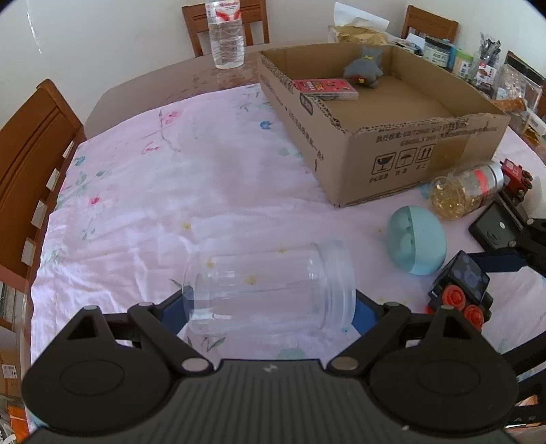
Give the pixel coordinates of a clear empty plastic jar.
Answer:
[266,287]

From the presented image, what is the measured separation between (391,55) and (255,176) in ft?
1.135

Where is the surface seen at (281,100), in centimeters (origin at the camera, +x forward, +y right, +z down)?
(24.6, 1.2, -13.6)

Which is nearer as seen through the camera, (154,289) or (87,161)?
(154,289)

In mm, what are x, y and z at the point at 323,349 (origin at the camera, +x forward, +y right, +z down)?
(144, 33, 75)

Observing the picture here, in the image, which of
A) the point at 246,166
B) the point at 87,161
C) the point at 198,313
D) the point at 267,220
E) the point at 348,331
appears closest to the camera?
the point at 198,313

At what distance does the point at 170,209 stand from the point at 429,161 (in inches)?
9.23

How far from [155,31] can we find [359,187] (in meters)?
1.233

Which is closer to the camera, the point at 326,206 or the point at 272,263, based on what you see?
the point at 272,263

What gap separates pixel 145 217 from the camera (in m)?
0.211

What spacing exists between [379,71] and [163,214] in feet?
1.097

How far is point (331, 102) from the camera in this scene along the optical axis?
0.285 metres

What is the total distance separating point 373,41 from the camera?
1.429 feet

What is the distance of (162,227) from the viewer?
0.203 m

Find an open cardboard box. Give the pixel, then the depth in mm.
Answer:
(410,143), 164 mm

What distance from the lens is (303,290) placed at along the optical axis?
4.93 inches

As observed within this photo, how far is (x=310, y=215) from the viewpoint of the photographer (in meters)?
0.203

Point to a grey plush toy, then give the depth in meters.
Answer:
[363,68], 0.290 meters

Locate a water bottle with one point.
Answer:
(227, 38)

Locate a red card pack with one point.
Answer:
(326, 89)

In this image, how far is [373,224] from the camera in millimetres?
195

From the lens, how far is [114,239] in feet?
0.657
